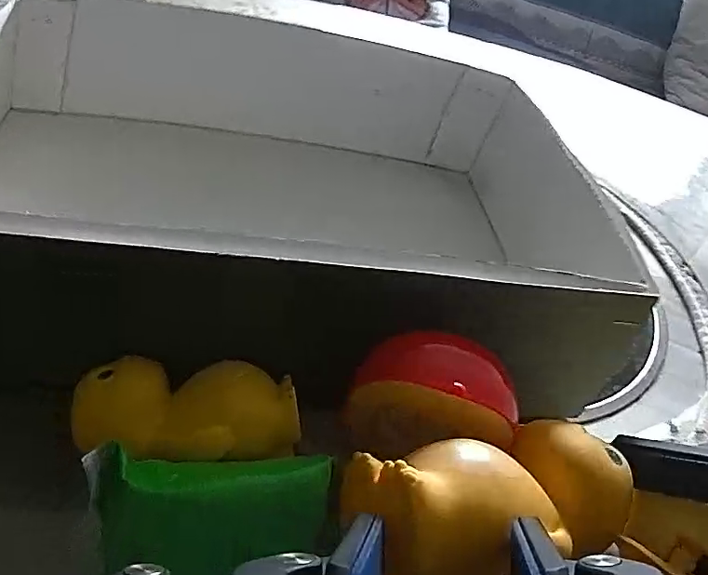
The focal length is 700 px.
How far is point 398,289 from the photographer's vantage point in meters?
0.207

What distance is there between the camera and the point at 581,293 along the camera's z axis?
22.3 centimetres

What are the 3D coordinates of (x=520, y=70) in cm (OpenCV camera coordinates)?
(14.6, -20.0, 59.6)

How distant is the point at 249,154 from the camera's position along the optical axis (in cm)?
35.7

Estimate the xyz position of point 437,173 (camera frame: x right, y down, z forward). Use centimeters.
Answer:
(4.7, -6.7, 39.7)

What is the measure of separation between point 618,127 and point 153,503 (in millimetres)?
524

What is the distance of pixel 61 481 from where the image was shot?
0.199 m

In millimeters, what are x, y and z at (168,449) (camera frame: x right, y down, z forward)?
(-52, 44, 184)

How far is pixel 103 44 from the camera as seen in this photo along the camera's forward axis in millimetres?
326

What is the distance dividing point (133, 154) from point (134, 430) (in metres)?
0.188

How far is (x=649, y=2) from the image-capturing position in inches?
70.94

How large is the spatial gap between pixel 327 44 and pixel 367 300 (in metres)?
0.192

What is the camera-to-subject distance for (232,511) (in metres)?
0.168

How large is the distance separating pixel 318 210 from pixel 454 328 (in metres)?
0.132

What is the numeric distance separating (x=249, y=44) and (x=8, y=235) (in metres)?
0.204

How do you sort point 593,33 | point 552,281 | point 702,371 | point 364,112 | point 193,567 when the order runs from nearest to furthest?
1. point 193,567
2. point 552,281
3. point 702,371
4. point 364,112
5. point 593,33

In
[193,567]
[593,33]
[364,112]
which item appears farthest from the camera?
[593,33]

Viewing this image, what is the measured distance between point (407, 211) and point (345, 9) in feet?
1.075

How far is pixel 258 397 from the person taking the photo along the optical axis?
0.196 metres

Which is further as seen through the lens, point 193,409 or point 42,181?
point 42,181

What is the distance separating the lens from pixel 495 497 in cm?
15.5

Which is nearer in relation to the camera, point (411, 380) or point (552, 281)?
point (411, 380)
